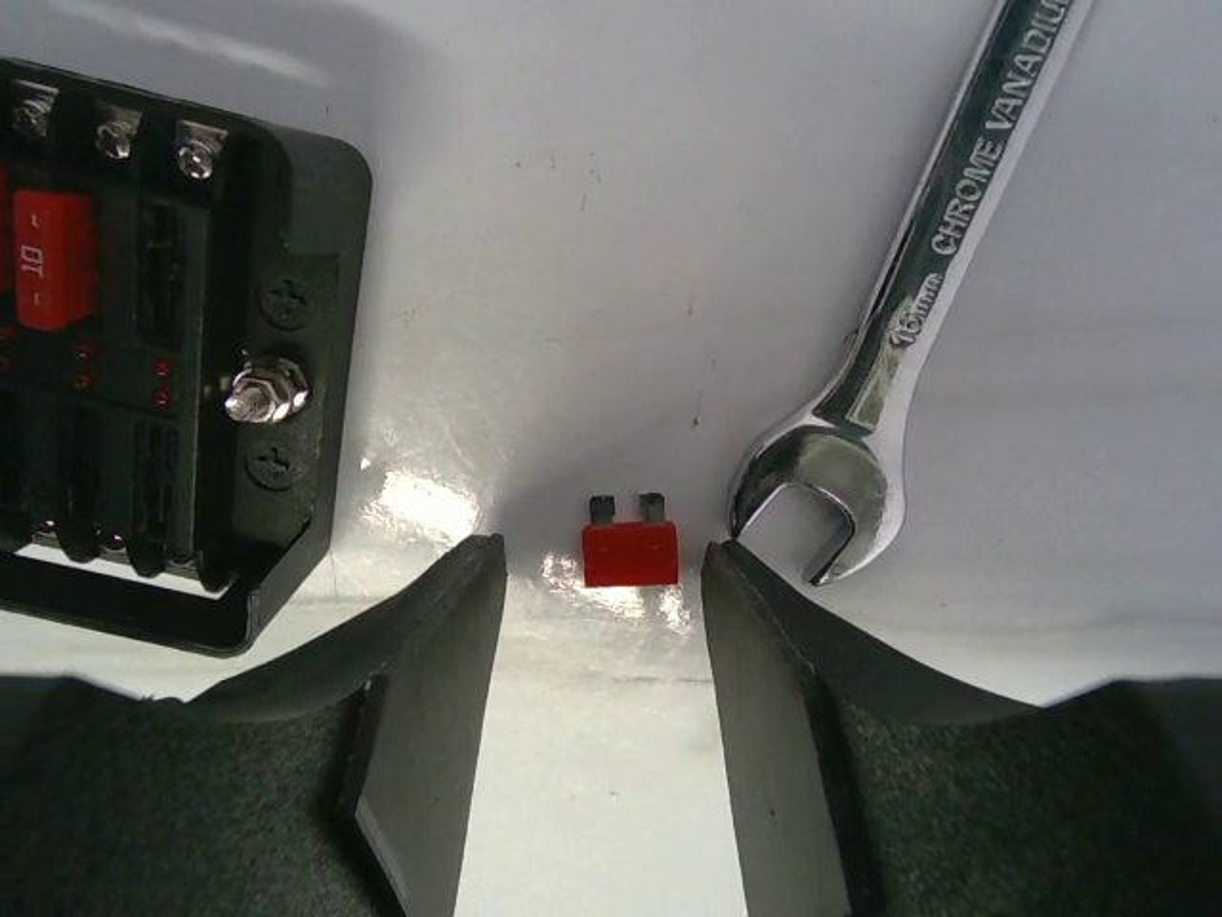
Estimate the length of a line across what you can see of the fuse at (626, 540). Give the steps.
True size ~ 1.9 cm
Edges: (581, 540), (676, 540)
Apparent size = 676 - 581 = 95 px
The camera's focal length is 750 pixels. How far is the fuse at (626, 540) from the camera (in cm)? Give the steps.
Depth = focal length * true size / apparent size = 750 * 1.9 / 95 = 15.0 cm
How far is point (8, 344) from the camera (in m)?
0.115
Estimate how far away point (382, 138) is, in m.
0.128
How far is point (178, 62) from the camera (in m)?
0.125
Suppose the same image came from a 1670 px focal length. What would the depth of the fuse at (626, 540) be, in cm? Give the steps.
Depth = focal length * true size / apparent size = 1670 * 1.9 / 95 = 33.4 cm
